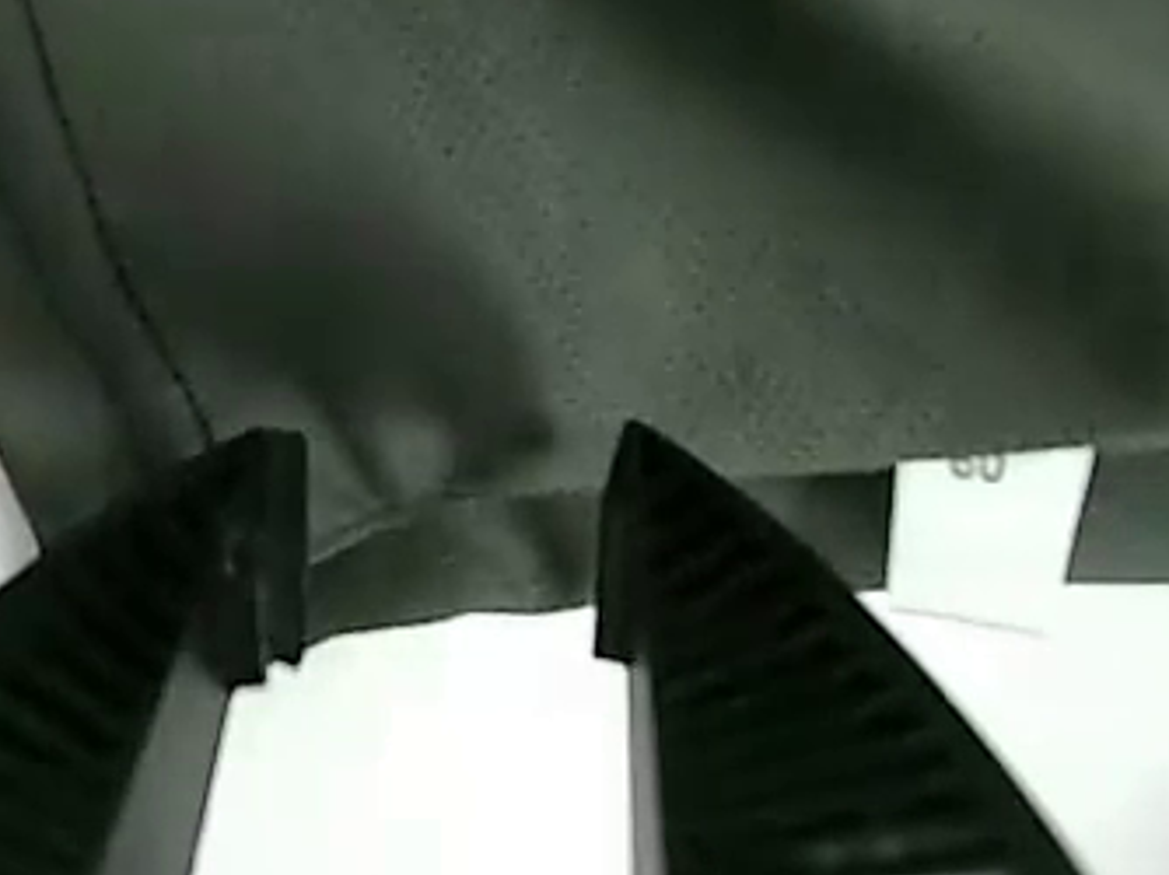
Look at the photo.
The width across the white tag works out to 0.02 m.
The camera's distance to the white tag comes out to 0.16 m.
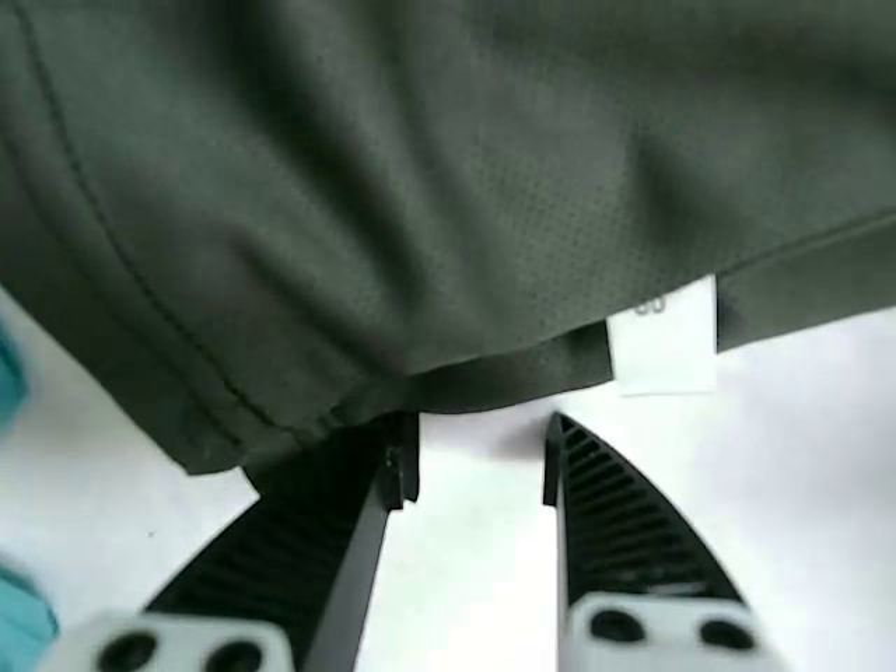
The camera's distance to the white tag comes out to 0.11 m.
